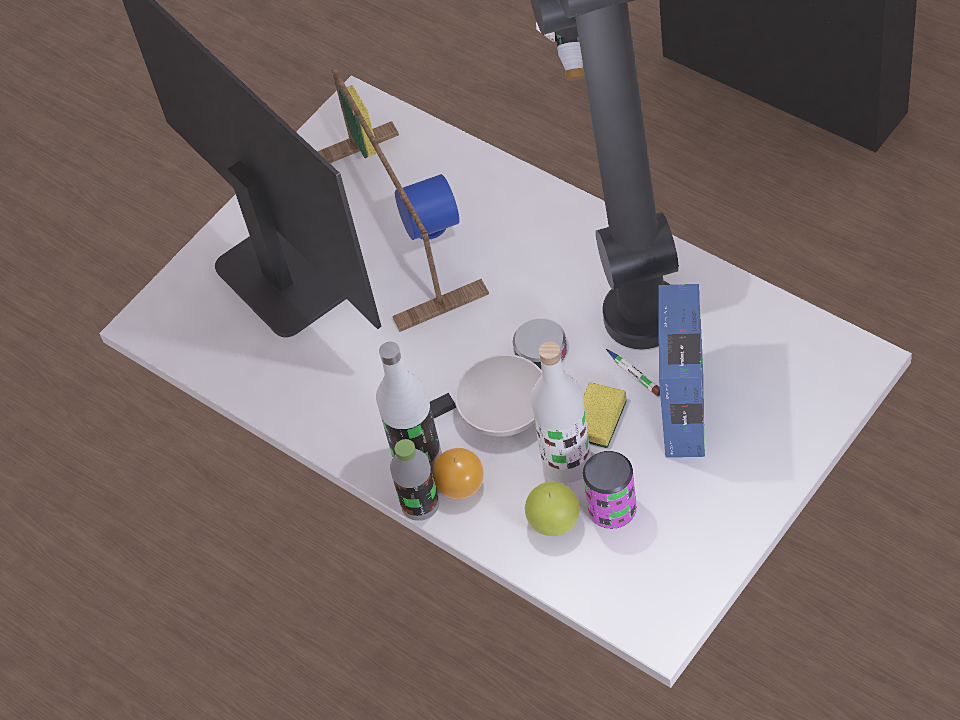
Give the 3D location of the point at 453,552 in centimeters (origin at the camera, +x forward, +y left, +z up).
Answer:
(308.9, 4.0, -29.2)

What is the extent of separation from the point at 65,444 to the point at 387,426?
158.0 centimetres

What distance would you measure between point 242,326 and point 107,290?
137.5 cm

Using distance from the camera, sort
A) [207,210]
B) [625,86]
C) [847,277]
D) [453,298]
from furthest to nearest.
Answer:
[207,210]
[847,277]
[453,298]
[625,86]

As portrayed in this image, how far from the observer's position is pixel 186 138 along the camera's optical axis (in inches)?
133.73

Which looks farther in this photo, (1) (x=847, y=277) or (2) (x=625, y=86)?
(1) (x=847, y=277)

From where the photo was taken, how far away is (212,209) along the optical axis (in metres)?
4.758

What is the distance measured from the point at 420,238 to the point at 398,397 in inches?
17.51

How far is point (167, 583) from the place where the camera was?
419.1 centimetres

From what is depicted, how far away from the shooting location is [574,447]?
304.1 centimetres

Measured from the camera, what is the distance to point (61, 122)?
497.6cm

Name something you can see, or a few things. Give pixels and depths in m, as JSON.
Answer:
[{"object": "bowl", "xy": [498, 394], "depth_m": 3.220}, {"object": "marker", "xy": [635, 373], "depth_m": 3.201}]

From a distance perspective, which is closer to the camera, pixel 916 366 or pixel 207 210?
pixel 916 366

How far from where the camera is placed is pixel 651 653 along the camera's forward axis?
115.56 inches

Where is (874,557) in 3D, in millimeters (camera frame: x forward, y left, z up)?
(4033, -781, -391)

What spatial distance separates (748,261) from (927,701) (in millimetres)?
1104

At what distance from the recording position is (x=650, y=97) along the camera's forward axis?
479.6 cm

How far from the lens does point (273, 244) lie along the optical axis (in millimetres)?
3291
